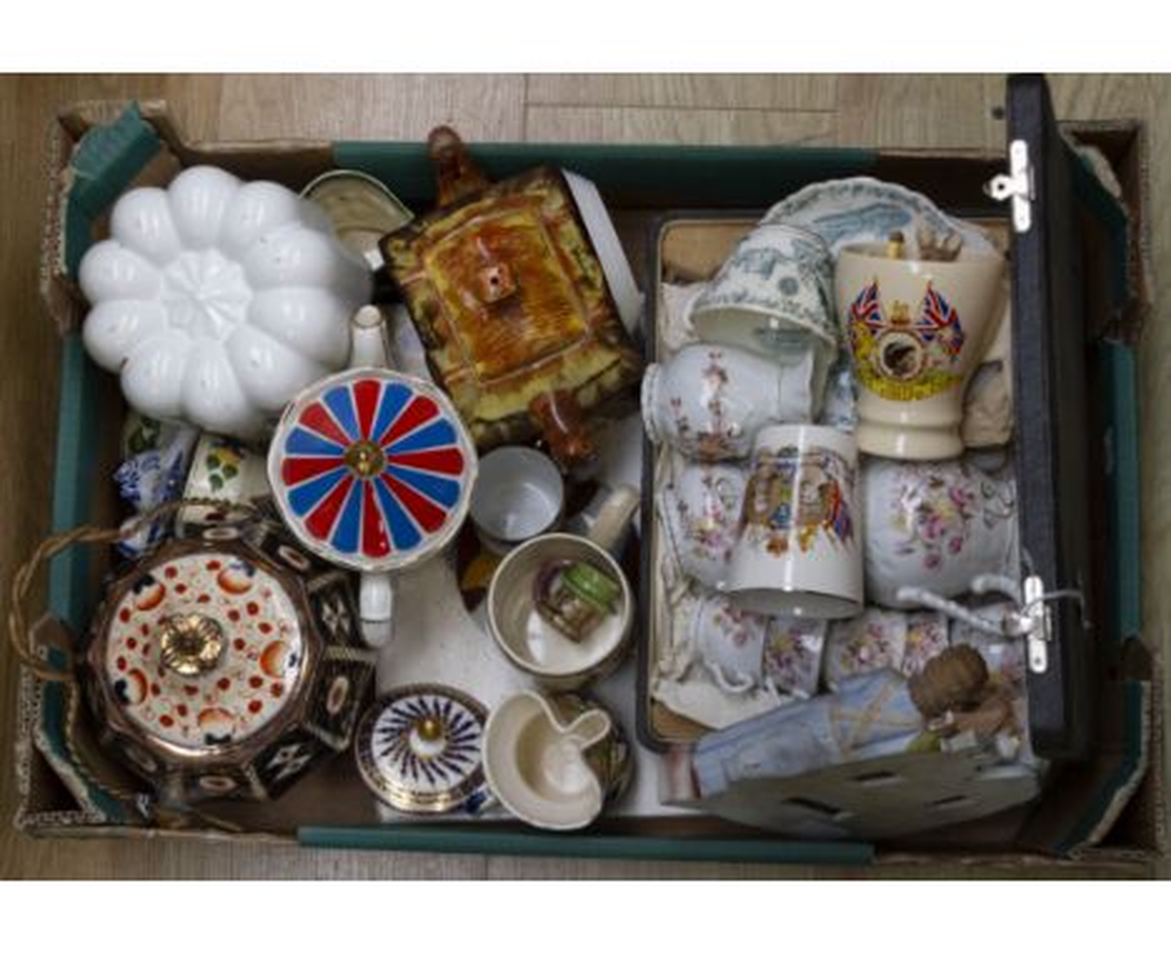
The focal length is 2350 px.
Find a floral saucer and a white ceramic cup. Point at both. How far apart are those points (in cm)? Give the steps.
Floral saucer: pixel (869, 216), depth ≈ 135.6 cm
White ceramic cup: pixel (917, 344), depth ≈ 125.4 cm
Gap across the image ≈ 8.0 cm
Depth gap = 135.6 - 125.4 = 10.2 cm
Straight-line distance = √(gap across the image² + depth gap²) = √(8.0² + 10.2²) = 13.0 cm
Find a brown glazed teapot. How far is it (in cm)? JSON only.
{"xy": [514, 306], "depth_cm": 142.5}
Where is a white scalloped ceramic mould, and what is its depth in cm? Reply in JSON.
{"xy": [218, 299], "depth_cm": 142.0}
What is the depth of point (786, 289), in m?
1.285
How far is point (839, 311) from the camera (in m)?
1.288
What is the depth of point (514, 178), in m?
1.450
